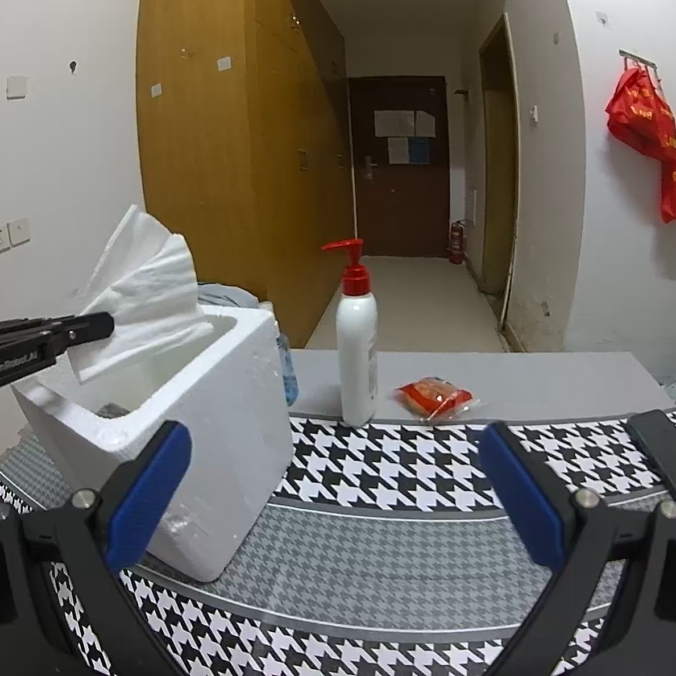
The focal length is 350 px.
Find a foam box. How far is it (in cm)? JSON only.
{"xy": [231, 438], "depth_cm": 22.8}
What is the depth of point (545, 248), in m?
1.378
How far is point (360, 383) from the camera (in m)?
0.354
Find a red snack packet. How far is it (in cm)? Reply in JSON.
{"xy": [436, 396], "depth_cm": 37.6}
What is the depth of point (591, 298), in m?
1.088
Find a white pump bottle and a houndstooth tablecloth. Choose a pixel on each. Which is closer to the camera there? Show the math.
White pump bottle: pixel (357, 369), depth ≈ 34.7 cm
Houndstooth tablecloth: pixel (390, 563), depth ≈ 22.3 cm
Compare the depths: 22.3 < 34.7
Closer: houndstooth tablecloth
